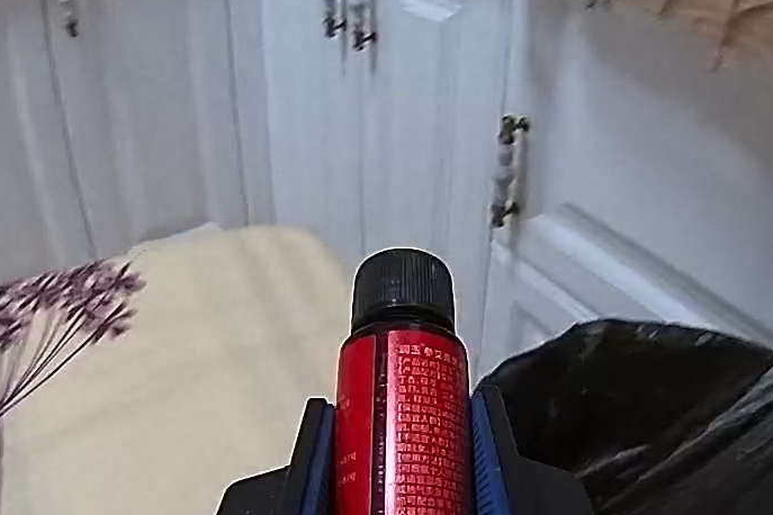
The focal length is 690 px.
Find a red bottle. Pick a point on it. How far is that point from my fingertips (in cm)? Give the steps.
Where the fingertips would meet: at (399, 427), depth ≈ 13.1 cm
Red bottle: at (401, 505), depth ≈ 9.6 cm
Ahead = object depth - fingertip depth = 9.6 - 13.1 = -3.5 cm
Right of the fingertips ≈ 0.0 cm
Down from the fingertips ≈ 0.3 cm
Distance = √(ahead² + right² + down²) = √((-3.5)² + 0.0² + 0.3²) = 3.5 cm
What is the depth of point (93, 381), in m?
0.276
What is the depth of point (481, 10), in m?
0.646
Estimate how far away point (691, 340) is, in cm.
41.6
